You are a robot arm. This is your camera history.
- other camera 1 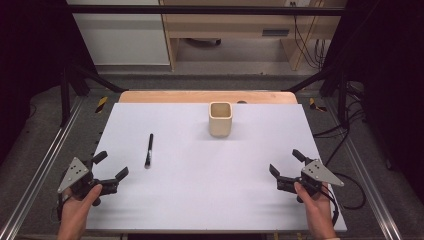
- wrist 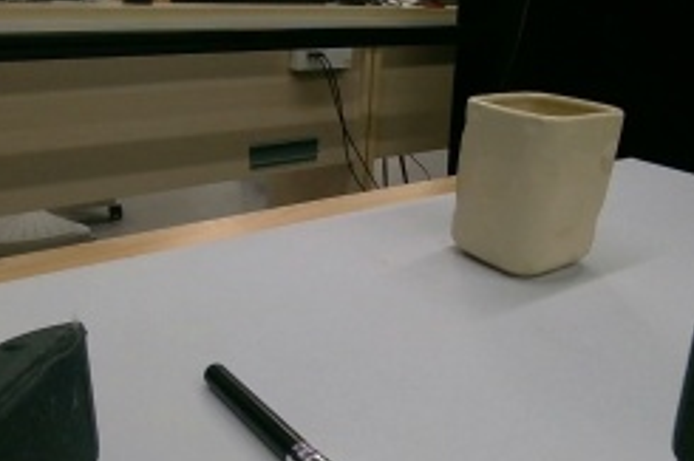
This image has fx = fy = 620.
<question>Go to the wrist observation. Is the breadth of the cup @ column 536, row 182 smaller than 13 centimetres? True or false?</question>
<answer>true</answer>
